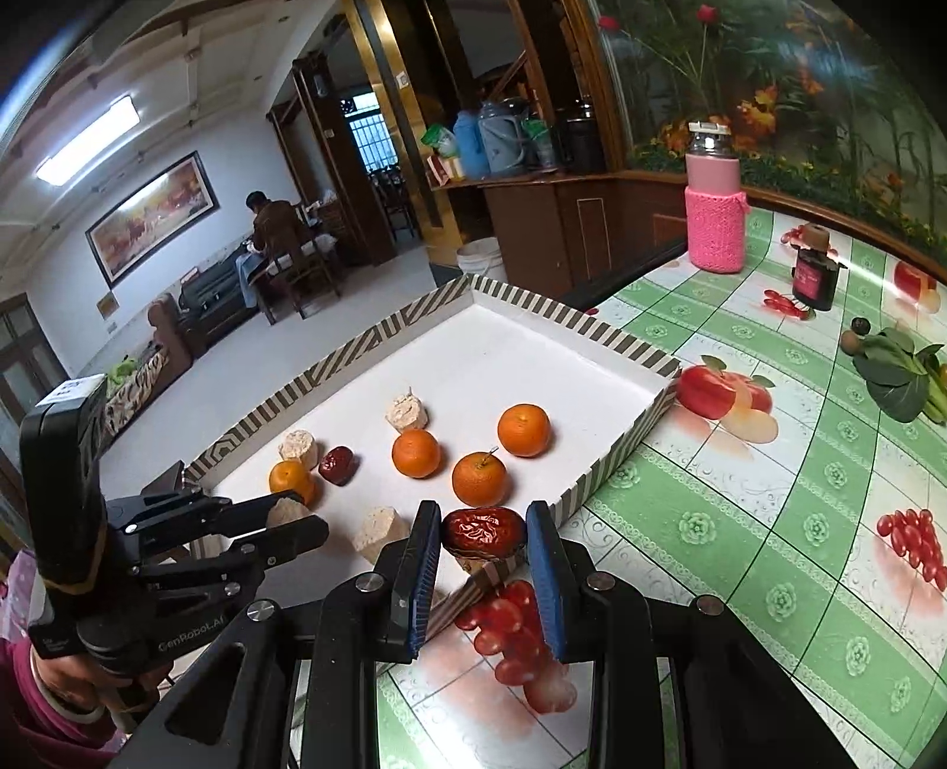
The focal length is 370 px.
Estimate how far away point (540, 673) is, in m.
0.14
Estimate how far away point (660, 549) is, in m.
0.17
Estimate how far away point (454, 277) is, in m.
2.21
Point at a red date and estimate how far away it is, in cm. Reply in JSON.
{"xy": [474, 532], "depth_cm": 10.8}
